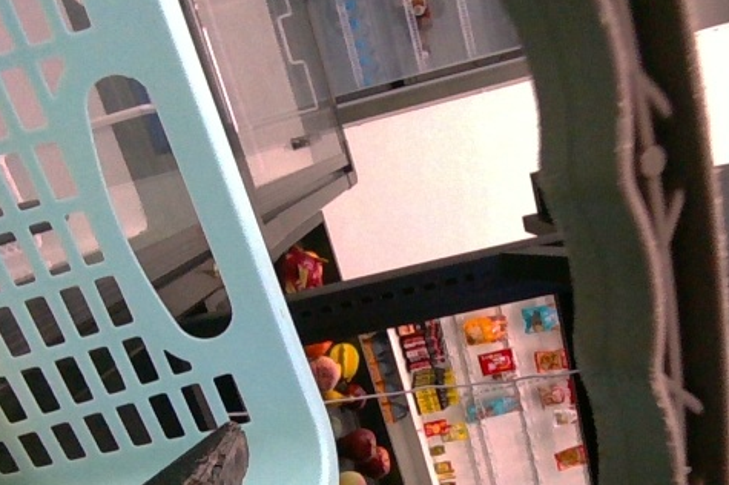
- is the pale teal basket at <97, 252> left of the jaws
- Yes.
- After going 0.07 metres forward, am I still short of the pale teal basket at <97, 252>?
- Yes.
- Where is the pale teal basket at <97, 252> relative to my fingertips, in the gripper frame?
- Left: 0.161 metres / down: 0.042 metres / forward: 0.176 metres.
